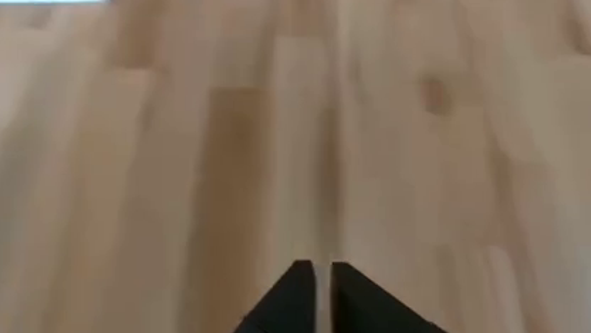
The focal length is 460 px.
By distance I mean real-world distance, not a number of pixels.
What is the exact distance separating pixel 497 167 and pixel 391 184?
0.219 feet

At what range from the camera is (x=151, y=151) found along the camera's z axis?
11.70 inches

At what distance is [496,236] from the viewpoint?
0.849 feet

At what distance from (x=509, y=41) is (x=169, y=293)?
11.40 inches

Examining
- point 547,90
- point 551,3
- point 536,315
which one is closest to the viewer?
point 536,315

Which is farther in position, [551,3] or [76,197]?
[551,3]

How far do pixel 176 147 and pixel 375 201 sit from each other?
13.1 centimetres

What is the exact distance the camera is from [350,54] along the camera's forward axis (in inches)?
13.30

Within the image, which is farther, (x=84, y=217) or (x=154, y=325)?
(x=84, y=217)

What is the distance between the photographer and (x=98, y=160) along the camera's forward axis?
0.965 ft

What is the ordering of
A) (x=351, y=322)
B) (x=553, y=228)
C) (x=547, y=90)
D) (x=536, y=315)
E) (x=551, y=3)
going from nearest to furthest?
(x=351, y=322), (x=536, y=315), (x=553, y=228), (x=547, y=90), (x=551, y=3)

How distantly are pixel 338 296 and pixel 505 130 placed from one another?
0.817ft

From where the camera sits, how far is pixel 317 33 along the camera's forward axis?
0.351 m

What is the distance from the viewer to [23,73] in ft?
1.110

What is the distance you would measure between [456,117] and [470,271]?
10.6 centimetres

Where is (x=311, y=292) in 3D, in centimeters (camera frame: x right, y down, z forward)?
(0.3, 2.4, 8.7)

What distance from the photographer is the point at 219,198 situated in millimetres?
277

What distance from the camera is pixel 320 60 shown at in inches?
13.23

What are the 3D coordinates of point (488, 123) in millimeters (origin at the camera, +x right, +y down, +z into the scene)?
(124, -27, 302)

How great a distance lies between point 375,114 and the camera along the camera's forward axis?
0.308 metres

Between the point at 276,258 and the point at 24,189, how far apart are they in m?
0.166

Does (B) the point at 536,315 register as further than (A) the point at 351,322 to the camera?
Yes

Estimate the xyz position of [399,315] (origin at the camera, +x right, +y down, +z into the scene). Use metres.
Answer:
(0.018, 0.025, 0.076)
